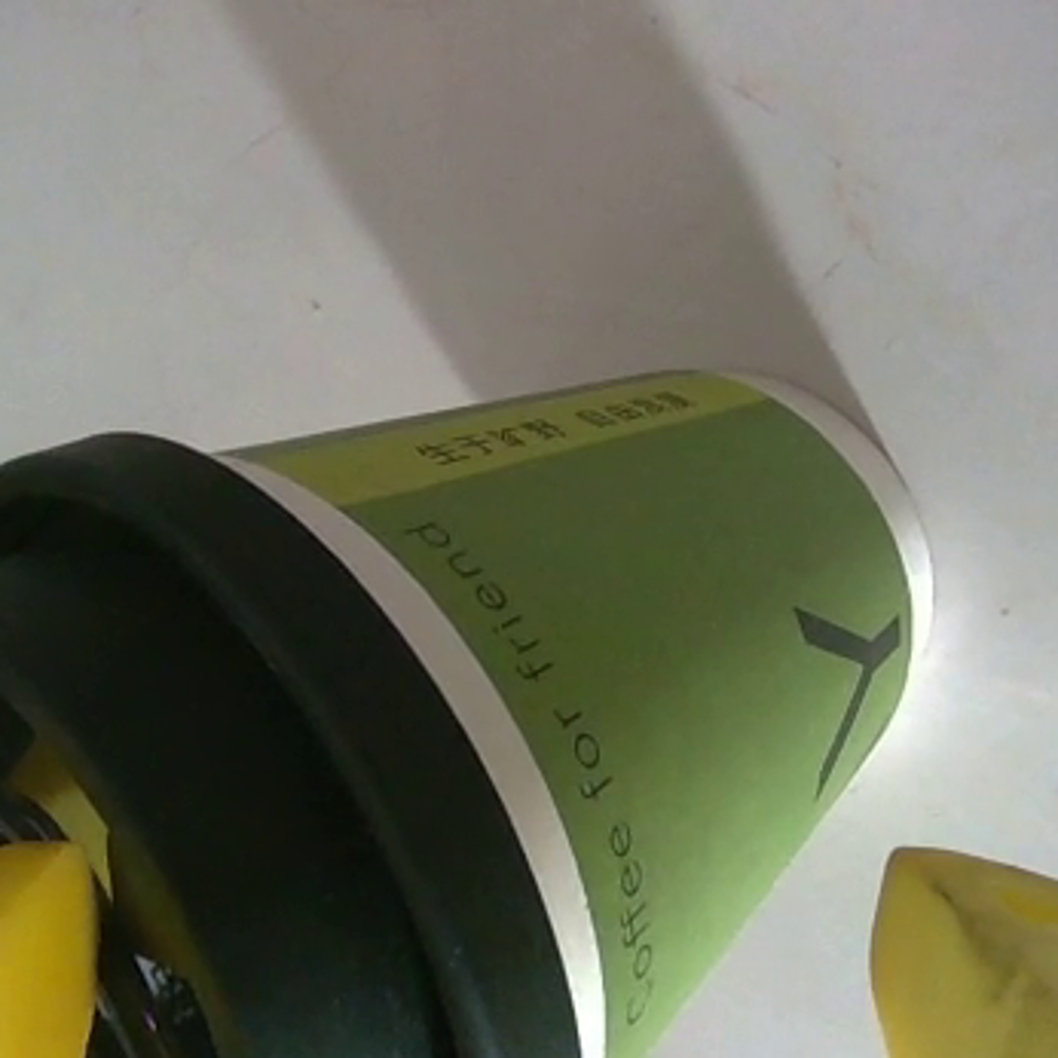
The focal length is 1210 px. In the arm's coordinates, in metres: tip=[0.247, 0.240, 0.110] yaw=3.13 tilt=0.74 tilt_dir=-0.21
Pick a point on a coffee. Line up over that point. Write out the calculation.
Coffee: pixel (662, 658)
Where the gripper would land: (491, 906)
Error right in the picture ≈ -0.002 m
Error up in the picture ≈ 0.011 m
Picture right, in the arm's axes = (cos(yaw), sin(yaw)) = (cos(3.13), sin(3.13)) = (-1.000, 0.012)
Picture up, in the arm's axes = (-sin(yaw), cos(yaw)) = (-0.012, -1.000)
Move = error right * picture right + error up * picture up = -0.002 * (-1.000, 0.012) + 0.011 * (-0.012, -1.000) = (0.002, -0.011) m
Target = tip + move = (0.247, 0.240) + (0.002, -0.011) = (0.249, 0.229) m
Length of the move = sqrt(0.002^2 + (-0.011)^2) = 0.011 m
Lined up already (within 0.02 m)? 0.011 < 0.02, so yes
